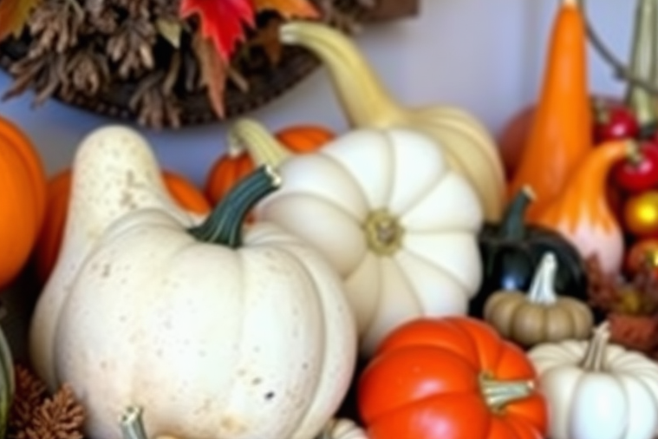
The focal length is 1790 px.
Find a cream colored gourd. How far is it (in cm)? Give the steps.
Pixel: (207, 330)
Endpoints: (65, 304), (354, 358)
Apparent span = sqrt((354 - 65)^2 + (358 - 304)^2) = 294 px
Physical span: about 15.2 cm
Depth = focal length * physical span / apparent span = 1790 * 15.2 / 294 = 92.5 cm
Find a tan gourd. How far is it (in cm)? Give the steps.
Pixel: (387, 110)
Endpoints: (284, 22), (504, 185)
Apparent span = sqrt((504 - 284)^2 + (185 - 22)^2) = 274 px
Physical span: about 18.2 cm
Depth = focal length * physical span / apparent span = 1790 * 18.2 / 274 = 118.9 cm
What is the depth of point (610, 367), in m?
1.04
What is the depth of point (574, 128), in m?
1.31
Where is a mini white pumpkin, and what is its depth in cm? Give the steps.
Pixel: (379, 220)
Endpoints: (244, 120), (472, 295)
Apparent span = sqrt((472 - 244)^2 + (295 - 120)^2) = 287 px
Physical span: about 17.2 cm
Depth = focal length * physical span / apparent span = 1790 * 17.2 / 287 = 107.3 cm
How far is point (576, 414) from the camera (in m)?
1.02
